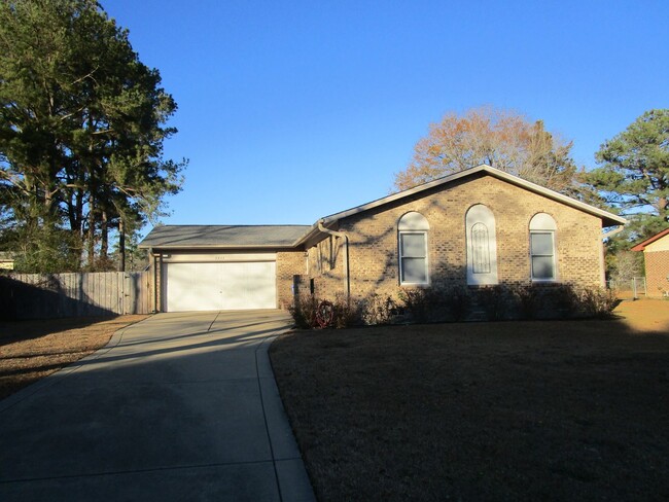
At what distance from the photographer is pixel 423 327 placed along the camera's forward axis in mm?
13422

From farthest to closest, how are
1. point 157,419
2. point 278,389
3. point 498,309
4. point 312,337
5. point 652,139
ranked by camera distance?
point 652,139 > point 498,309 > point 312,337 > point 278,389 > point 157,419

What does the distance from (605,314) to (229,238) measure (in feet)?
49.1

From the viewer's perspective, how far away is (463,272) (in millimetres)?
15562

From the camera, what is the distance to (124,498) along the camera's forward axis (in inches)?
149

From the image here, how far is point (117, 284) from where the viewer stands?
20812mm

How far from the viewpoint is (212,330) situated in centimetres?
1368

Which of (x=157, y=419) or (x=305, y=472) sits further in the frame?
(x=157, y=419)

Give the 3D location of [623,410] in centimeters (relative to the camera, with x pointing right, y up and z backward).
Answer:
(305, -169, -547)

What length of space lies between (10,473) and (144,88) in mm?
24519

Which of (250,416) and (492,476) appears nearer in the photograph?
(492,476)

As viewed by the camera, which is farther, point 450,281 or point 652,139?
point 652,139

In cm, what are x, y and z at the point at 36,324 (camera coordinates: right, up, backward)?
(-1002, -248, -1739)

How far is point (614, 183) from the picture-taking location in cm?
3906

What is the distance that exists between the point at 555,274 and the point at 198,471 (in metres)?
14.4

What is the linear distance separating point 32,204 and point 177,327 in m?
15.6

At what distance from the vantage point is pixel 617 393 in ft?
20.2

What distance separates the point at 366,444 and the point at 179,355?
5969 mm

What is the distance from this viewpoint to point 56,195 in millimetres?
27109

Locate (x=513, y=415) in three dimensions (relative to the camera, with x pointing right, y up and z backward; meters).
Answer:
(1.86, -1.71, -5.39)

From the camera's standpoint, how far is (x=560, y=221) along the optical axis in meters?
16.4

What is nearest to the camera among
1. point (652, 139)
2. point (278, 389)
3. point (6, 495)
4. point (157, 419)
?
point (6, 495)

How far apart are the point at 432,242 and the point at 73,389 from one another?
10873 mm
